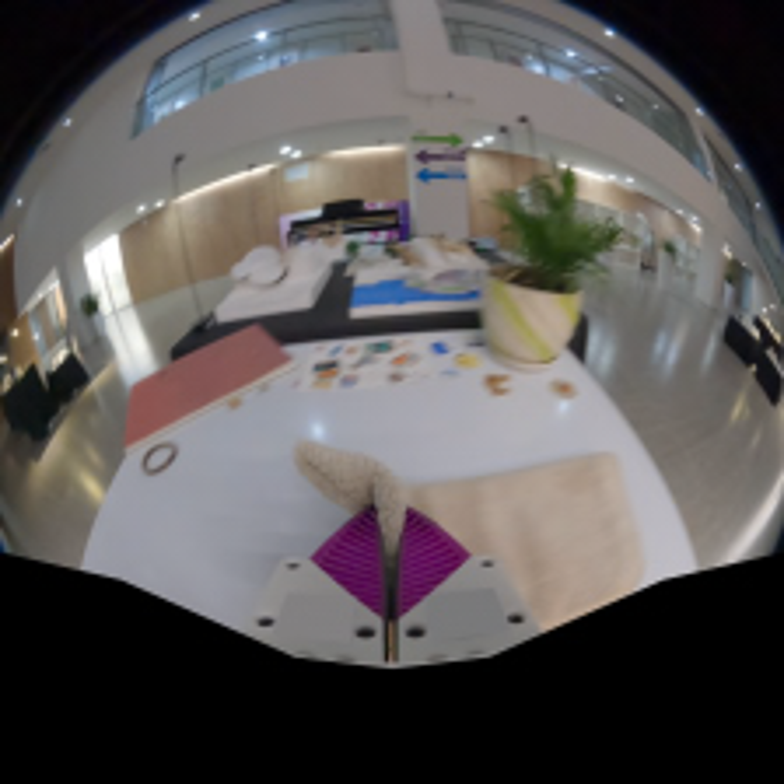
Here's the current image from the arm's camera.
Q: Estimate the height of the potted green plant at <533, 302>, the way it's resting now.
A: The potted green plant at <533, 302> rises 32.0 cm from the work surface.
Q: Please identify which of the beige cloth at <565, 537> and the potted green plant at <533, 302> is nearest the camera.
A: From the camera's viewpoint, the closer of the beige cloth at <565, 537> and the potted green plant at <533, 302> is the beige cloth.
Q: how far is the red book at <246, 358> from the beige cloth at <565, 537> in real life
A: The Euclidean distance from the beige cloth at <565, 537> to the red book at <246, 358> measures 60.4 cm.
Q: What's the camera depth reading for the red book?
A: From the viewpoint of this photo, the red book is 56.9 cm away.
